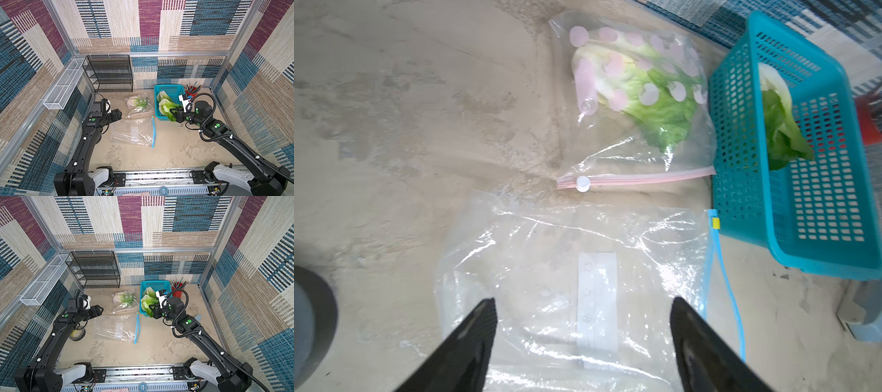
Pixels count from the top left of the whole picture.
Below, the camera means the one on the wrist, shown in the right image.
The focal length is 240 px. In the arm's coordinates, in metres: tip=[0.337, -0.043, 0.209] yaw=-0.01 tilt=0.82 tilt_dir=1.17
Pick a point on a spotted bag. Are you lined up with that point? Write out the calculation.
Spotted bag: pixel (623, 164)
Going straight down, the gripper lands at: (518, 267)
Error right in the picture ≈ 0.119 m
Error up in the picture ≈ 0.115 m
Picture right, in the arm's axes = (cos(yaw), sin(yaw)) = (cos(-0.01), sin(-0.01)) = (1.000, -0.010)
Picture up, in the arm's axes = (-sin(yaw), cos(yaw)) = (0.010, 1.000)
Move = error right × picture right + error up × picture up = 0.119 × (1.000, -0.010) + 0.115 × (0.010, 1.000) = (0.120, 0.114) m
New position = tip + move = (0.337, -0.043) + (0.120, 0.114) = (0.457, 0.071) m
Length of the move = √(0.120² + 0.114²) = 0.166 m
Lined up (within 0.02 m)? 0.166 ≥ 0.02, so no
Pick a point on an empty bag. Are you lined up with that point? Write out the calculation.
Empty bag: pixel (548, 260)
Going straight down, the gripper lands at: (518, 267)
Error right in the picture ≈ 0.034 m
Error up in the picture ≈ 0.005 m
Picture right, in the arm's axes = (cos(yaw), sin(yaw)) = (cos(-0.01), sin(-0.01)) = (1.000, -0.010)
Picture up, in the arm's axes = (-sin(yaw), cos(yaw)) = (0.010, 1.000)
Move = error right × picture right + error up × picture up = 0.034 × (1.000, -0.010) + 0.005 × (0.010, 1.000) = (0.034, 0.005) m
New position = tip + move = (0.337, -0.043) + (0.034, 0.005) = (0.371, -0.038) m
Length of the move = √(0.034² + 0.005²) = 0.034 m
Lined up (within 0.02 m)? 0.034 ≥ 0.02, so no
